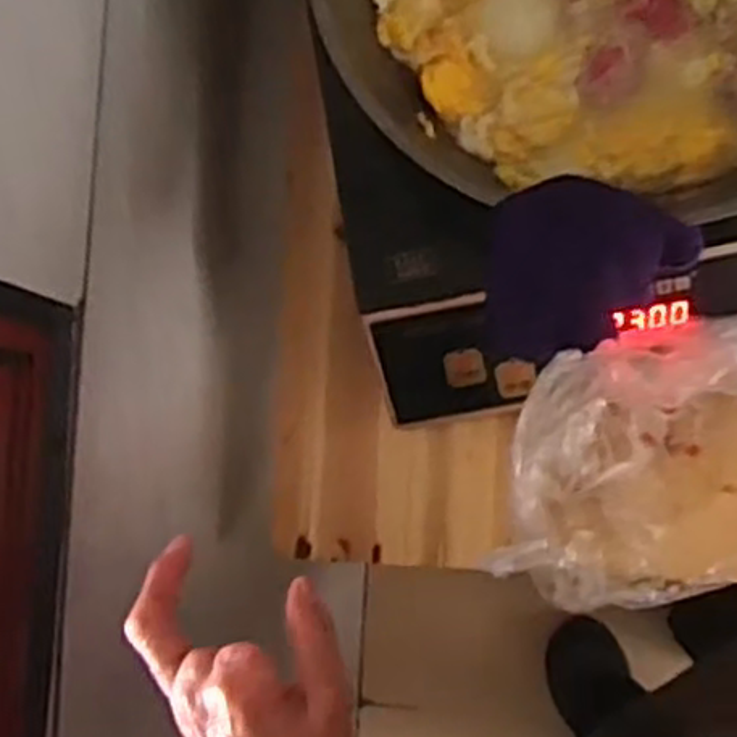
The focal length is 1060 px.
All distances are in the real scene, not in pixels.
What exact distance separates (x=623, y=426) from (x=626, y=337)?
0.057 meters

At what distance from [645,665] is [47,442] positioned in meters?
0.855

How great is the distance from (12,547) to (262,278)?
34.1 centimetres

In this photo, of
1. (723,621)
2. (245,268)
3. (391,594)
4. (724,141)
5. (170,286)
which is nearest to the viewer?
(724,141)

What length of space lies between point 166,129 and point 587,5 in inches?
9.74

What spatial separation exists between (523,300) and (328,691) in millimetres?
217

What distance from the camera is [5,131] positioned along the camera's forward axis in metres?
0.473

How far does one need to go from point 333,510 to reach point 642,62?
1.129ft

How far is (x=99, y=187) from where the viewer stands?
0.553 m

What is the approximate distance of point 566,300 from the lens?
52.3 centimetres

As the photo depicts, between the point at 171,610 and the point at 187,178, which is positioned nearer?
the point at 171,610

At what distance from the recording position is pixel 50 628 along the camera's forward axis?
51.2 cm

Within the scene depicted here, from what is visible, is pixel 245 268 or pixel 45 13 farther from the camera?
pixel 245 268

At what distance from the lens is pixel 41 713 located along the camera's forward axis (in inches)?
19.87

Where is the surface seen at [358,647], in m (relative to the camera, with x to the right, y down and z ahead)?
(-0.012, 0.329, 1.237)

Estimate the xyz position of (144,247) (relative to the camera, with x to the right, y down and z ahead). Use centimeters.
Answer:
(-12.5, -6.7, 60.3)

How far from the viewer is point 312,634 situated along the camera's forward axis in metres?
0.417

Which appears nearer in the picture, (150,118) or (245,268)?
(150,118)

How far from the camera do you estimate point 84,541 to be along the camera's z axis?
21.39 inches

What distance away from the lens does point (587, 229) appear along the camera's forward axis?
20.30 inches

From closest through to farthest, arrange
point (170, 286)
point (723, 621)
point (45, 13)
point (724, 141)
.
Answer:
1. point (45, 13)
2. point (724, 141)
3. point (170, 286)
4. point (723, 621)

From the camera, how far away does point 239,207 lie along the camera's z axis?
76.4cm

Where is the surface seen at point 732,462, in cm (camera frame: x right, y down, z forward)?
(23.5, 6.0, 67.1)
